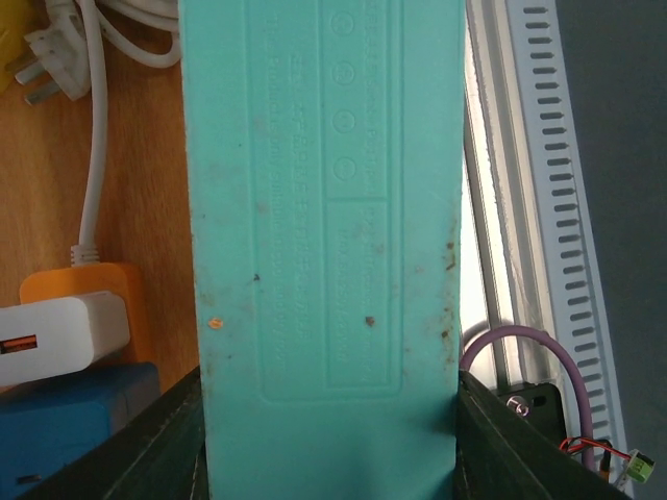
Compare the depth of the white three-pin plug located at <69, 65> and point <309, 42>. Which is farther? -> The white three-pin plug located at <69, 65> is deeper.
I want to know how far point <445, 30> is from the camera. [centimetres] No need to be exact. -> It's roughly 7 centimetres from the lens.
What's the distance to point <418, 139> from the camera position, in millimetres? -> Estimated at 73 millimetres.
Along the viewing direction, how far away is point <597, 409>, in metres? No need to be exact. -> It's roughly 0.29 metres from the lens.
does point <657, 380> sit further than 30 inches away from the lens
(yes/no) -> no
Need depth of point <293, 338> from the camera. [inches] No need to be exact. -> I'd estimate 3 inches.
